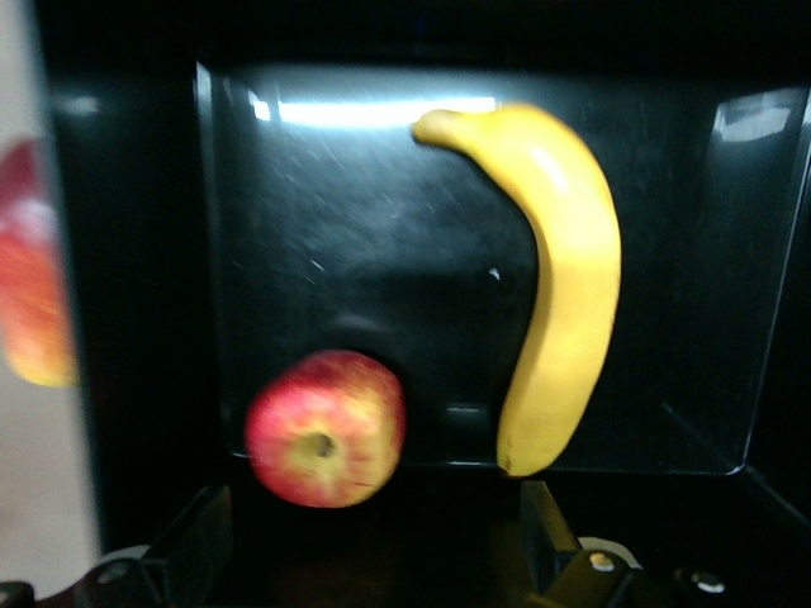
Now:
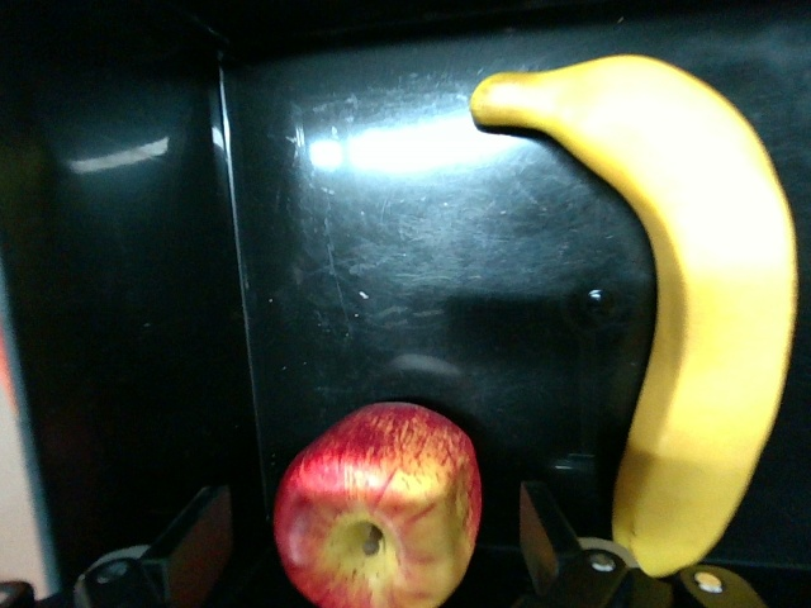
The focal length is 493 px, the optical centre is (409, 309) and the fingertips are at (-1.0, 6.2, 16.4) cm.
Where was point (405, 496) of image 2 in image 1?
[352, 415]
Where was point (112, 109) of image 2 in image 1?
[117, 89]
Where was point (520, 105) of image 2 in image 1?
[450, 132]
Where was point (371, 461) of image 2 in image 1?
[327, 390]
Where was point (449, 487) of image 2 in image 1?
[384, 410]
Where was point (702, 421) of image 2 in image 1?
[559, 366]
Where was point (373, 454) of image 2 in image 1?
[328, 385]
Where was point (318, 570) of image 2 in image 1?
[283, 469]
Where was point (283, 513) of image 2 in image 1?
[254, 429]
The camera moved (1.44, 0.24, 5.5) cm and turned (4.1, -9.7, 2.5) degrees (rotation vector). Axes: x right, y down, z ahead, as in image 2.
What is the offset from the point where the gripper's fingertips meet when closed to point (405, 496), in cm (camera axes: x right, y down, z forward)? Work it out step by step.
In image 1: (352, 415)
Lens distortion: small
With the camera's turn undone = (352, 415) rotated by (-4.1, 9.7, -2.5) degrees = (441, 453)
Shift in y = 453 - 496 = -43 px
Pixels from centre = 453 - 309 = 144 px
Depth = (focal length · move down - pixels from centre · move ahead) / shift = (493 · 0.24 - 144 · 5.5) / (-43) = (118.32 - 792) / (-43) = -673.68 / (-43) = 15.7 cm
Right of the camera = (x - centre x) · depth / focal length = (405 - 409) · 15.7 / 493 = -0.1 cm
Down from the camera = (y - centre y) · depth / focal length = (496 - 309) · 15.7 / 493 = 6.0 cm
From the fingertips = (right, down, depth) - fingertips = (-0.1, 6.0, 15.7) - (-1.0, 6.2, 16.4) = (0.9, -0.2, -0.7) cm
Would the fingertips close on that exact spot? yes
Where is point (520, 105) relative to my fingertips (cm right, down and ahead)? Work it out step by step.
In image 1: (450, 132)
Lens distortion: small
With the camera's turn undone = (450, 132) rotated by (-4.1, 9.7, -2.5) degrees = (527, 163)
Shift in y = 163 - 105 = 58 px
Pixels from centre = 163 - 309 = -146 px
Depth = (focal length · move down - pixels from centre · move ahead) / shift = (493 · 0.24 - (-146) · 5.5) / 58 = (118.32 - (-803)) / 58 = 921.32 / 58 = 15.9 cm
Right of the camera = (x - centre x) · depth / focal length = (520 - 409) · 15.9 / 493 = 3.6 cm
Down from the camera = (y - centre y) · depth / focal length = (105 - 309) · 15.9 / 493 = -6.6 cm
From the fingertips = (right, down, depth) - fingertips = (3.6, -6.6, 15.9) - (-1.0, 6.2, 16.4) = (4.6, -12.8, -0.5) cm
Would the fingertips close on that exact spot? no
